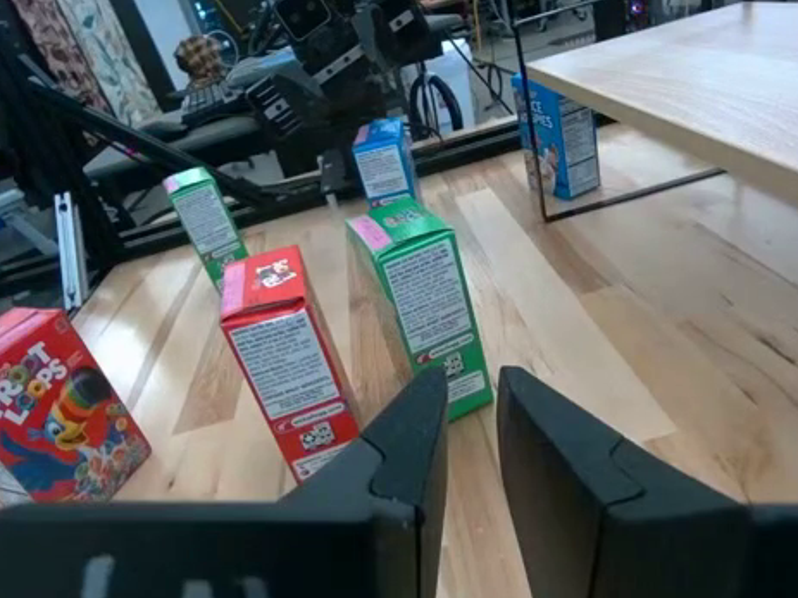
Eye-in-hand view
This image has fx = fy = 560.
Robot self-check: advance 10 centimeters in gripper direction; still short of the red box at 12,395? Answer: Yes
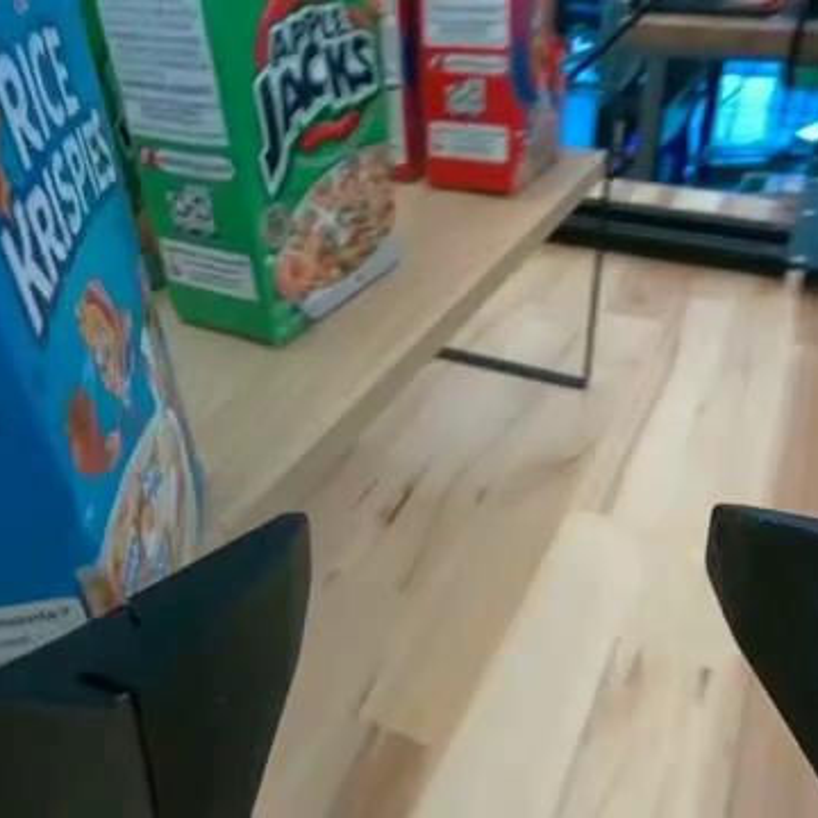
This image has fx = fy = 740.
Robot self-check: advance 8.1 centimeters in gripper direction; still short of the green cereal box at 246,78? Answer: Yes
